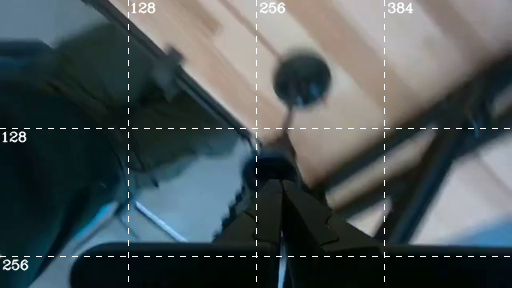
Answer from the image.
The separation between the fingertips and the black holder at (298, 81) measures 21.9 centimeters.
